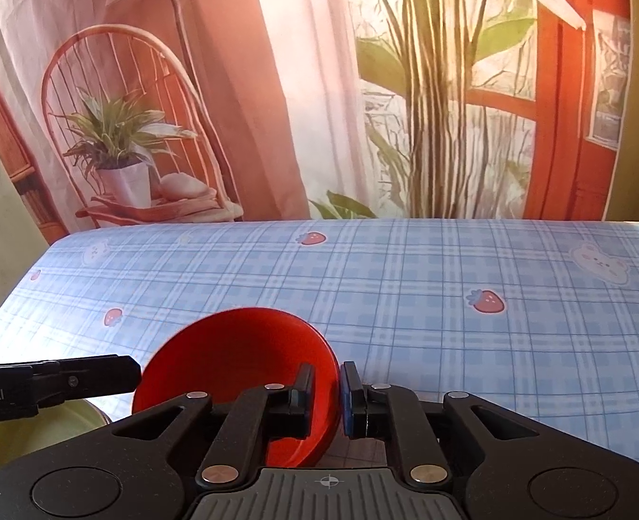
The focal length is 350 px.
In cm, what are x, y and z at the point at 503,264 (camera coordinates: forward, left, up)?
(28.6, -16.4, -0.1)

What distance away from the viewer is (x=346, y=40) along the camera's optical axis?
1.088ft

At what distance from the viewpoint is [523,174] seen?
13.73 inches

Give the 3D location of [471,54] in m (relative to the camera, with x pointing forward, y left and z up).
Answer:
(0.294, -0.152, 0.212)

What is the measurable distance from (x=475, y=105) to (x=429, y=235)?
0.509 ft

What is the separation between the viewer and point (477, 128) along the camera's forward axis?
344mm

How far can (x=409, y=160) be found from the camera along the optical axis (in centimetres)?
40.6

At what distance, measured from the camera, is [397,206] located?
458 mm

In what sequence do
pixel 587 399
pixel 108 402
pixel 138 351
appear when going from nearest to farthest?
pixel 587 399, pixel 108 402, pixel 138 351

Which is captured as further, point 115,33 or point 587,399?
point 115,33

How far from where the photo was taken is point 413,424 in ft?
0.232

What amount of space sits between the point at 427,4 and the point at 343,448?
38.9 centimetres

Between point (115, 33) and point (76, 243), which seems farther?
point (76, 243)

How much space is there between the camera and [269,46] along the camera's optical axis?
14.01 inches

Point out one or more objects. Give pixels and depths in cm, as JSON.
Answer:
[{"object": "printed backdrop", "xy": [295, 96], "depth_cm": 39.6}, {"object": "tablecloth", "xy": [484, 287], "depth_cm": 27.1}]

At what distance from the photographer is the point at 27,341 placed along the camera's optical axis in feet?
1.100

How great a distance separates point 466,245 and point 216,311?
24.1cm

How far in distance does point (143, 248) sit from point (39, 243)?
2.597ft
